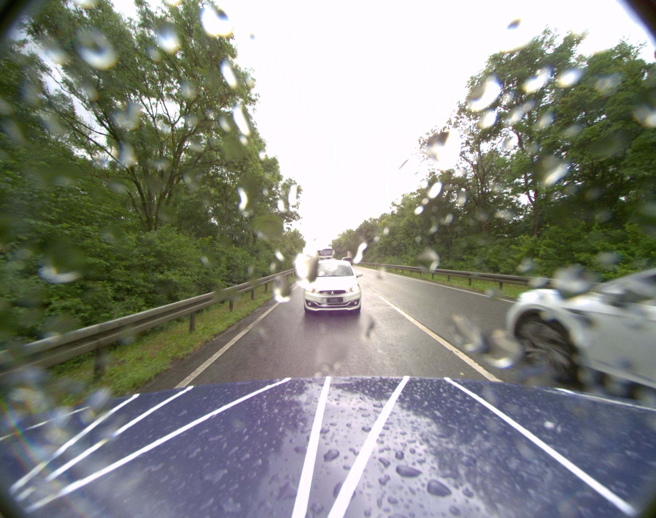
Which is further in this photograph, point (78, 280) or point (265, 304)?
point (265, 304)

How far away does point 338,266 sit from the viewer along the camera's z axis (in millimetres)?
7566

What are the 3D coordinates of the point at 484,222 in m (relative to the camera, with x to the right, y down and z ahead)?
(11.60, -2.94, 17.18)

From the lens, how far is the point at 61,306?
4.16 m

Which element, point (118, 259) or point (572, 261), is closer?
point (118, 259)

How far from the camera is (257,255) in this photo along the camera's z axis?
1696 cm

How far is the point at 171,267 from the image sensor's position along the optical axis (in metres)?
6.84

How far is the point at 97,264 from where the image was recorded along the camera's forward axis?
488cm

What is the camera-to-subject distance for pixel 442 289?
1144 cm

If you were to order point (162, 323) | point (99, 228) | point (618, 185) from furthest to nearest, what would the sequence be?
point (618, 185), point (99, 228), point (162, 323)

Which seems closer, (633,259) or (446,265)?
(633,259)

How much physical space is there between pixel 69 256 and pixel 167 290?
2.03 m

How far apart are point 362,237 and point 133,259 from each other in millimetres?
51769

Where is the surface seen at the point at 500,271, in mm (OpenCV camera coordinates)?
(9841, 557, 13268)

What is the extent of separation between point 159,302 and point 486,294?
446 inches

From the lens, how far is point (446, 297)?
927 centimetres

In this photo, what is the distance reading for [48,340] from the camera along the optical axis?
13.1 ft

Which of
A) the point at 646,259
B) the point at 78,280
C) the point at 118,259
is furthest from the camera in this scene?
the point at 646,259

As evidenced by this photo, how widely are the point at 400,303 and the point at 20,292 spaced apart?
341 inches

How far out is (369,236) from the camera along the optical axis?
54.5 meters

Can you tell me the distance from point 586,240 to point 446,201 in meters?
13.9

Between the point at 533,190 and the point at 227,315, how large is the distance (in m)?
13.2

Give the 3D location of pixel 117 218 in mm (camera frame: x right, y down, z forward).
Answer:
(-6622, -1330, 7198)
